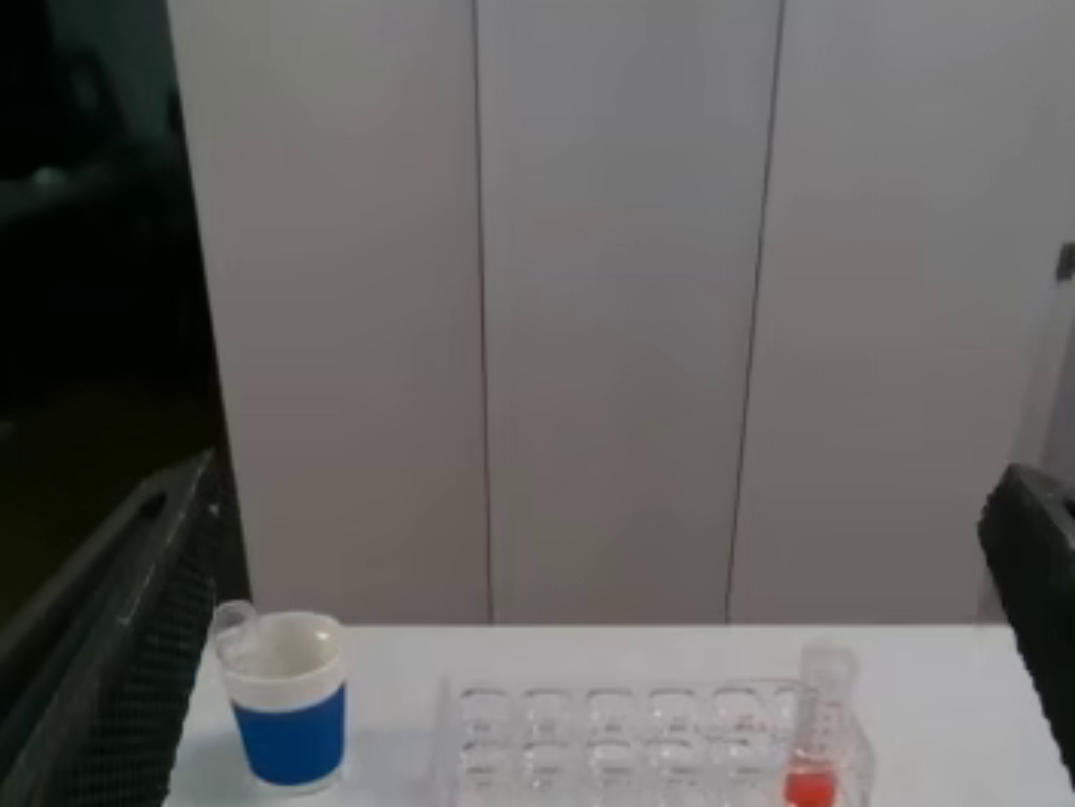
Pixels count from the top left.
> If the image were rotated 180 degrees, which side of the blue paper cup would the emptied test tube be on, right or left?
left
> After swapping the positions of the emptied test tube and the blue paper cup in an editor, which side of the emptied test tube is the blue paper cup on, right or left?
right
